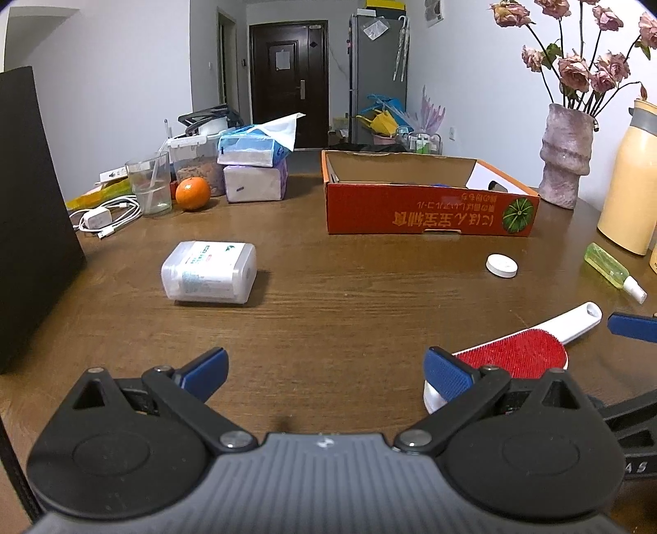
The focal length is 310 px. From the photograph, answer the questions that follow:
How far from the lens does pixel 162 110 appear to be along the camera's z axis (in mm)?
2172

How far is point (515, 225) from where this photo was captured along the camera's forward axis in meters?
0.40

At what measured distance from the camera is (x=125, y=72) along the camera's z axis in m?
1.90

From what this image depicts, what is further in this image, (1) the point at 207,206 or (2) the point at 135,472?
(1) the point at 207,206

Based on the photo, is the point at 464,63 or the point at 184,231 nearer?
the point at 184,231

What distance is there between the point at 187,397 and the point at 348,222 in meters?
0.34

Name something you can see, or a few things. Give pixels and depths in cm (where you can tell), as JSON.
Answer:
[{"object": "open orange cardboard box", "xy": [426, 210], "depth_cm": 38.4}, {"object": "white plastic box", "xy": [209, 272], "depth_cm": 26.2}, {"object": "white charger cable", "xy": [106, 215]}, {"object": "white round cap", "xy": [501, 265], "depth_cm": 32.4}, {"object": "green spray bottle", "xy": [614, 271]}, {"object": "black bag", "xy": [33, 214]}]

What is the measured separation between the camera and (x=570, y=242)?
404 mm

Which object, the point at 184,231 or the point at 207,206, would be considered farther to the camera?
the point at 207,206

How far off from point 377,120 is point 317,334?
2.71 meters

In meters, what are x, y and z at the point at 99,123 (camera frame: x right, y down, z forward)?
(-2.232, -1.477, 2.116)

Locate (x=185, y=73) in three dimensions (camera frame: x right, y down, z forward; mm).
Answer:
(-1220, -1731, 2025)

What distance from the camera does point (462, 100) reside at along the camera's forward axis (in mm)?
1511

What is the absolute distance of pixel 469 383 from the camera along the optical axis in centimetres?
9.3

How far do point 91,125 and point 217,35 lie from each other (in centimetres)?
165.0

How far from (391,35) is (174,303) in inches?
124.05

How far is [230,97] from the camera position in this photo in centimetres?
337.4

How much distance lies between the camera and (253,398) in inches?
7.83
